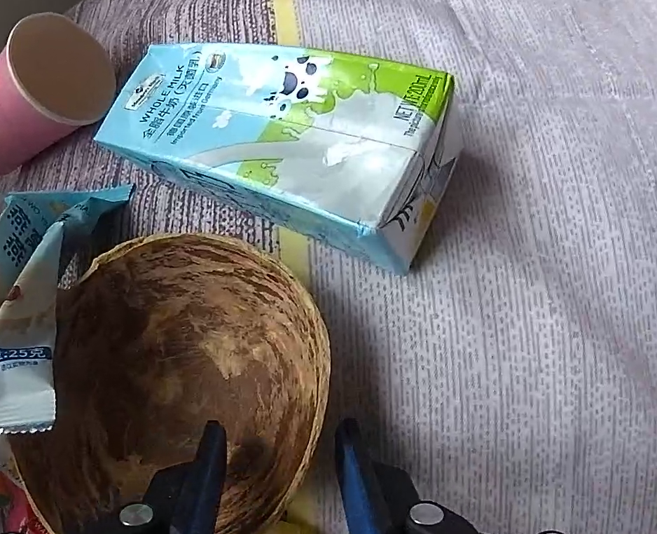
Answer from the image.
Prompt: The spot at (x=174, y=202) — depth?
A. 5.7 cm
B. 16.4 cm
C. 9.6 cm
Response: B.

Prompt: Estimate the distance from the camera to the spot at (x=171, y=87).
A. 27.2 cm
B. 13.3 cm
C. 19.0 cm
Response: B.

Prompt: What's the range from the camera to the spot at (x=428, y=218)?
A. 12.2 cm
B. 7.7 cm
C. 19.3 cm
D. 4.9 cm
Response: A.

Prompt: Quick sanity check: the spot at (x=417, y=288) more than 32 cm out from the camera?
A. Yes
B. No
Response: B.

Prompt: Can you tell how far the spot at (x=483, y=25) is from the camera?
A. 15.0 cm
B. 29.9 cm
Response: A.

